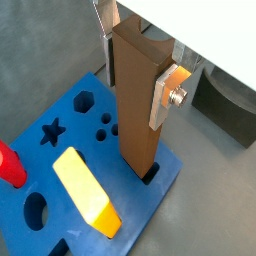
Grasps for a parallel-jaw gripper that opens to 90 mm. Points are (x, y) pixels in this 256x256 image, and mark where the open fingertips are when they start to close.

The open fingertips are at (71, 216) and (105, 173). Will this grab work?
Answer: Yes

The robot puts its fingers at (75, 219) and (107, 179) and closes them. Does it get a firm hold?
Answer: Yes

